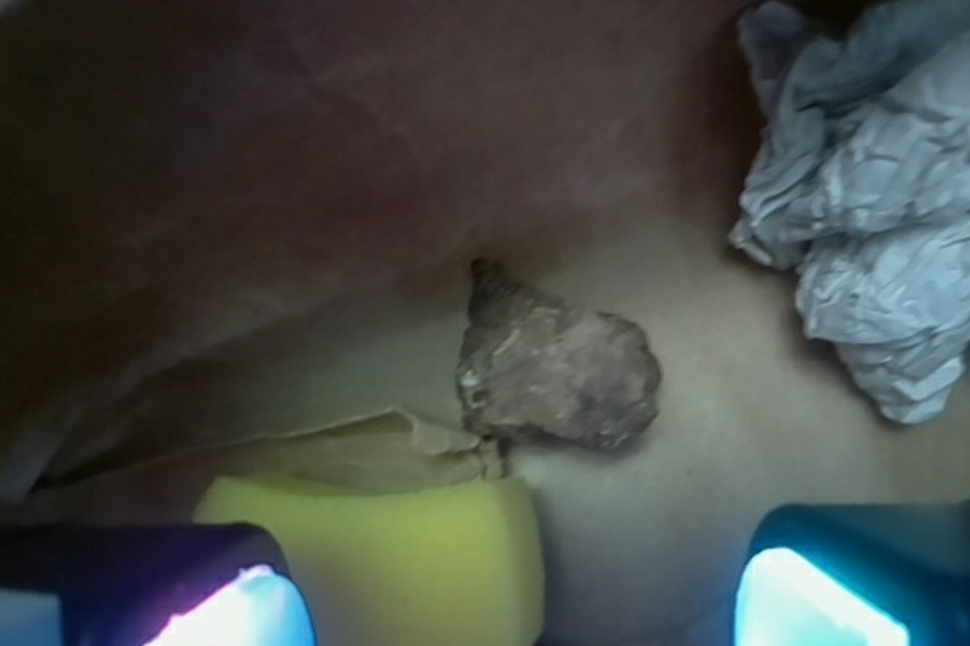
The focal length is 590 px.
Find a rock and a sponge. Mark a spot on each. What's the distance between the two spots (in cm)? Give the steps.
Rock: at (551, 369), depth ≈ 9.1 cm
Sponge: at (420, 584), depth ≈ 8.0 cm
Difference across the image ≈ 3.5 cm
Depth difference = 9.1 - 8.0 = 1.1 cm
Distance = √(difference across the image² + depth difference²) = √(3.5² + 1.1²) = 3.7 cm
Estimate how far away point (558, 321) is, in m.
0.09
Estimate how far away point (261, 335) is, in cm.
11.6
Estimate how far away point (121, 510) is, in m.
0.12
